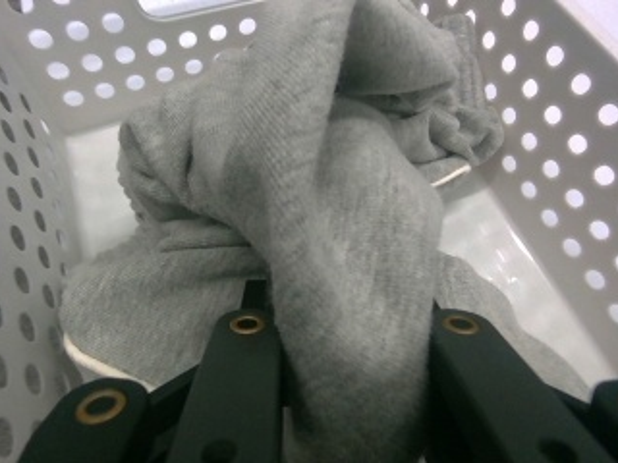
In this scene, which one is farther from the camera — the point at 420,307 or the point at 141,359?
the point at 141,359

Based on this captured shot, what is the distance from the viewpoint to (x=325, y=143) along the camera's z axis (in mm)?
88

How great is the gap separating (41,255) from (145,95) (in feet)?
0.338

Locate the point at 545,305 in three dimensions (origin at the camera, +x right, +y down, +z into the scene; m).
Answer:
(0.104, 0.033, 0.187)

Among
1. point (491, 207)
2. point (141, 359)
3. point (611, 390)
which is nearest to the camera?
point (611, 390)

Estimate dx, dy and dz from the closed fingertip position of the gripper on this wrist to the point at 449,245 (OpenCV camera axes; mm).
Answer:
(60, -1, 84)

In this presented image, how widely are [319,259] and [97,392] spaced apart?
41mm

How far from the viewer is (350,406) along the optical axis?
71mm

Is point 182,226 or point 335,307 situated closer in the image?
point 335,307

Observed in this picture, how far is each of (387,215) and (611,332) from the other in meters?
0.146

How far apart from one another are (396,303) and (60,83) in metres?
0.187

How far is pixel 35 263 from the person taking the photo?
0.438 feet

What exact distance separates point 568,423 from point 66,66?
21.3 centimetres

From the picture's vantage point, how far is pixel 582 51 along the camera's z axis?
0.148 metres

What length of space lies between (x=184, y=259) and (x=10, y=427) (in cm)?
5.5

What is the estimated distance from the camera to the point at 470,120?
18.0cm

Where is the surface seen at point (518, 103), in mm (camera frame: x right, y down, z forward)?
(88, -54, 179)

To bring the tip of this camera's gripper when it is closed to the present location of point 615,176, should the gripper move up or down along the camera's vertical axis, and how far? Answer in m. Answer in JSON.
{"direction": "up", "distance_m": 0.027}

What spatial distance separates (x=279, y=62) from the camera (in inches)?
3.02

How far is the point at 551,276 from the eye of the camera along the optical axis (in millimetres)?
190

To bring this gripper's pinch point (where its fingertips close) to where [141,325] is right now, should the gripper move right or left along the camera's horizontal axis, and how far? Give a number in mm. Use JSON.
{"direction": "left", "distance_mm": 50}

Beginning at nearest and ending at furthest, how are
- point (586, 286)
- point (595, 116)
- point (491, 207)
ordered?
point (595, 116) < point (586, 286) < point (491, 207)

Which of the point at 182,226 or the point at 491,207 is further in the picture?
the point at 491,207

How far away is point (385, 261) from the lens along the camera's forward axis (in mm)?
78

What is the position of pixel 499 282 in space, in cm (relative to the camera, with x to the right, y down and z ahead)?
(8.6, 2.3, 19.2)

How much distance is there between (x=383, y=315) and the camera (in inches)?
2.90

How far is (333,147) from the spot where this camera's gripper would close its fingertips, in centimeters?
3.7
